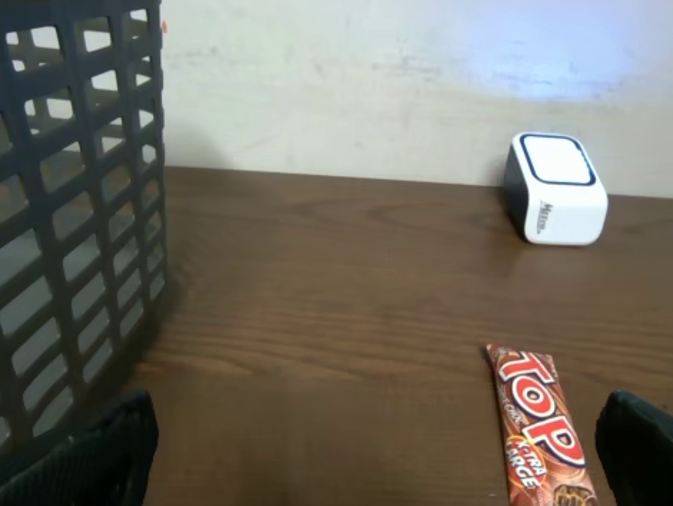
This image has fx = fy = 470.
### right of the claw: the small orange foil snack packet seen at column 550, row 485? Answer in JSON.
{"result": true}

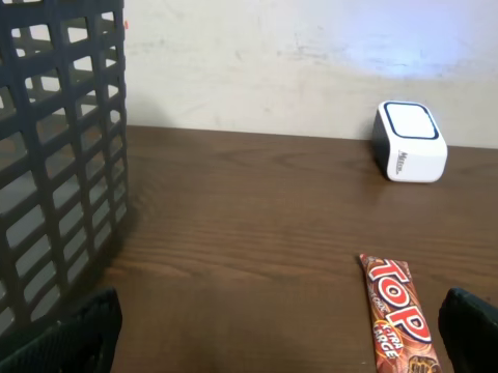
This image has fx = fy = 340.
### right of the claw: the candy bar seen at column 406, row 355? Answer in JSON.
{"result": true}

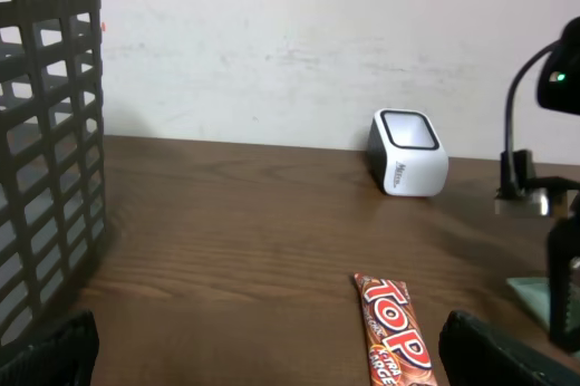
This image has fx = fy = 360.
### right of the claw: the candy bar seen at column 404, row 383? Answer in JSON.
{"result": true}

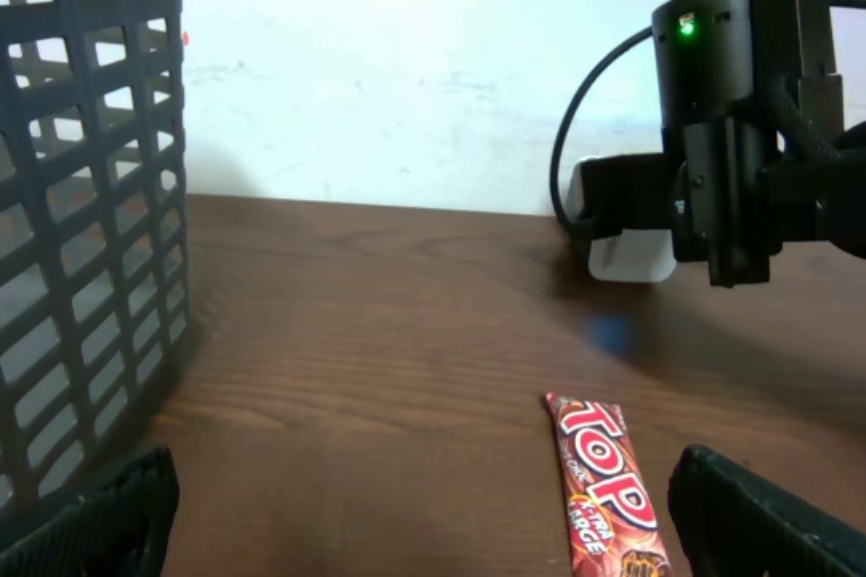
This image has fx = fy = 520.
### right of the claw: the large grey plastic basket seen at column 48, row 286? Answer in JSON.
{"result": false}

